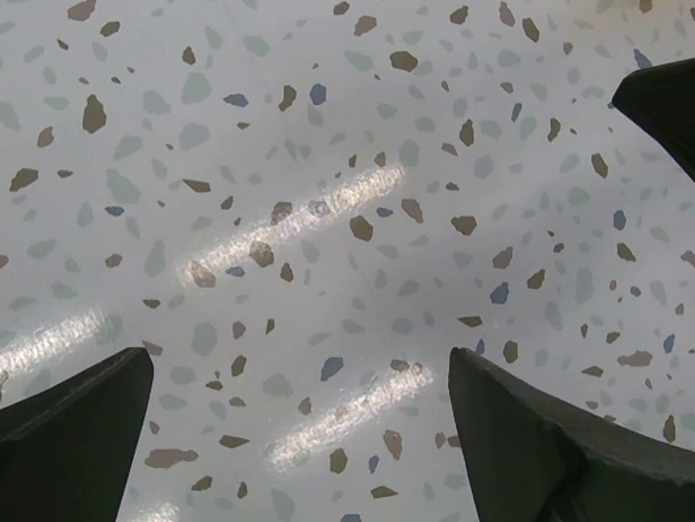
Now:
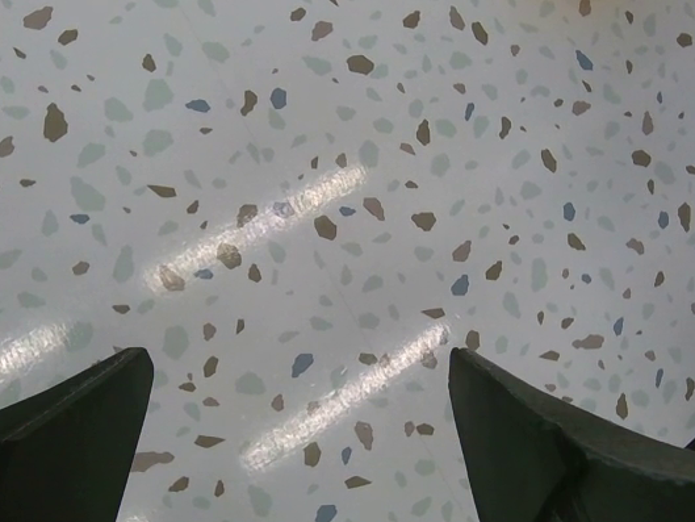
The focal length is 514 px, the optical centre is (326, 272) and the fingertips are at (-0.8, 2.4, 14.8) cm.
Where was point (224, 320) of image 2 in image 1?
[254, 319]
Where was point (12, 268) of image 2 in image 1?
[47, 258]
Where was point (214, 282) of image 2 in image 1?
[246, 279]
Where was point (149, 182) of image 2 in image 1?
[184, 176]
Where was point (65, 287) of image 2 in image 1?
[97, 279]
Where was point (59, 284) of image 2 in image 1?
[92, 276]
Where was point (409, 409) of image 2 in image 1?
[440, 420]
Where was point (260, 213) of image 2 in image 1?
[295, 211]
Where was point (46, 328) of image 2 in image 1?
[77, 319]
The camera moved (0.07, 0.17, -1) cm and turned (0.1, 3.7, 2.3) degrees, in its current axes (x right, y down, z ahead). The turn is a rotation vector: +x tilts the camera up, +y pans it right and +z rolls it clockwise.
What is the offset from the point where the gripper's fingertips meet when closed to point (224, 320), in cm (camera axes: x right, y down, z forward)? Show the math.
In image 1: (254, 319)
Lens distortion: small
Corrected for the turn = (254, 319) rotated by (-0.1, -3.7, -2.3) degrees = (222, 324)
Parallax in y = 324 - 320 = 4 px, too small to triangulate
Estimated depth: about 34.0 cm
Right of the camera = (x - centre x) * depth / focal length = (224 - 326) * 34.0 / 514 = -6.7 cm
Down from the camera = (y - centre y) * depth / focal length = (320 - 272) * 34.0 / 514 = 3.2 cm
From the fingertips = (right, down, depth) - fingertips = (-6.7, 3.2, 34.0) - (-0.8, 2.4, 14.8) = (-5.9, 0.8, 19.2) cm
Between the fingers? no
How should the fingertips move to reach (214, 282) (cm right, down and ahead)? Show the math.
In image 1: (246, 279)
Lens distortion: small
Corrected for the turn = (246, 279) rotated by (-0.1, -3.7, -2.3) degrees = (212, 284)
Parallax in x = 212 - 214 = -2 px, too small to triangulate
Estimated depth: about 34.1 cm
Right of the camera = (x - centre x) * depth / focal length = (214 - 326) * 34.1 / 514 = -7.4 cm
Down from the camera = (y - centre y) * depth / focal length = (282 - 272) * 34.1 / 514 = 0.7 cm
From the fingertips = (right, down, depth) - fingertips = (-7.4, 0.7, 34.1) - (-0.8, 2.4, 14.8) = (-6.6, -1.7, 19.3) cm
Between the fingers? no
